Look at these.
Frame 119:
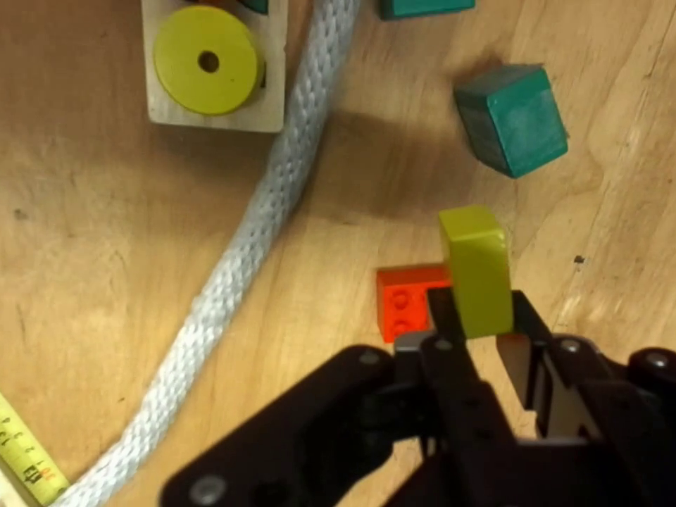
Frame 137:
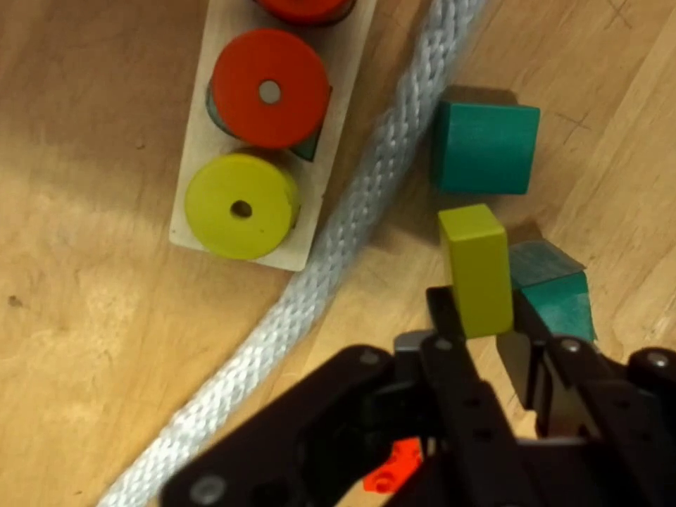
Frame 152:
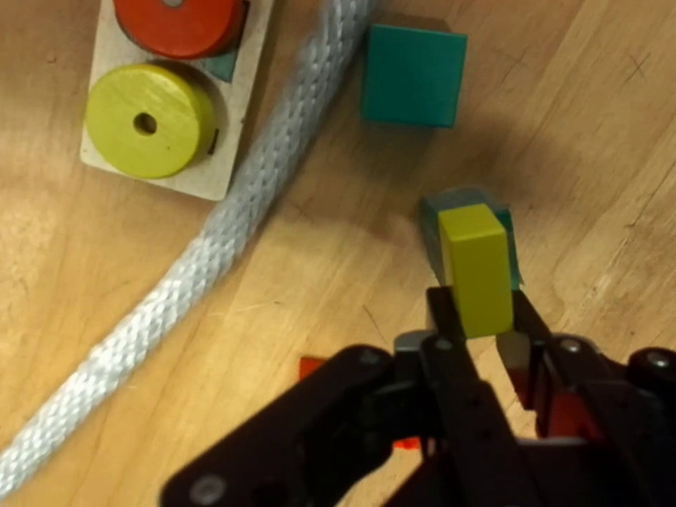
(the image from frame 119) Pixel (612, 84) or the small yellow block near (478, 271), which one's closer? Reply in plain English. The small yellow block near (478, 271).
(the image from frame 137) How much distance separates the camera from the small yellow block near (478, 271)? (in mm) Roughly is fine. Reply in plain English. The camera is 147 mm from the small yellow block near (478, 271).
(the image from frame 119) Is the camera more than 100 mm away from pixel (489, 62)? yep
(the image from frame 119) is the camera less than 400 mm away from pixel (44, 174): yep
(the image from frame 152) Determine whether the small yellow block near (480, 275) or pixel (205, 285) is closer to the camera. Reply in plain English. the small yellow block near (480, 275)
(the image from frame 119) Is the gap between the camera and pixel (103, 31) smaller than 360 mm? yep
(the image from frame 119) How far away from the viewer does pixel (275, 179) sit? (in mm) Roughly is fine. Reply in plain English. It's about 228 mm away.
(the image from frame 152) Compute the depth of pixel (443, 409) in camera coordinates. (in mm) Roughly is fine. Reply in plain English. It's roughly 94 mm from the lens.
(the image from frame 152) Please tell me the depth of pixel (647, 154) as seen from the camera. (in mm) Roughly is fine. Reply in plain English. Roughly 215 mm from the viewpoint.
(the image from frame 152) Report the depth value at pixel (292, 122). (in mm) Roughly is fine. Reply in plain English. 194 mm.
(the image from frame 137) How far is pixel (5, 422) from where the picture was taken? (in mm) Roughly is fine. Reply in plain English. Roughly 243 mm from the viewpoint.
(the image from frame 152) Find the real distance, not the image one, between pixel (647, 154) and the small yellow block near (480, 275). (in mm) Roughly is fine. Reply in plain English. Roughly 126 mm.
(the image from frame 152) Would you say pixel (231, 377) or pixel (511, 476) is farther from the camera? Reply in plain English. Pixel (231, 377) is more distant.
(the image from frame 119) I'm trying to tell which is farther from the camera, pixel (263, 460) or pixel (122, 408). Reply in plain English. It would be pixel (122, 408).
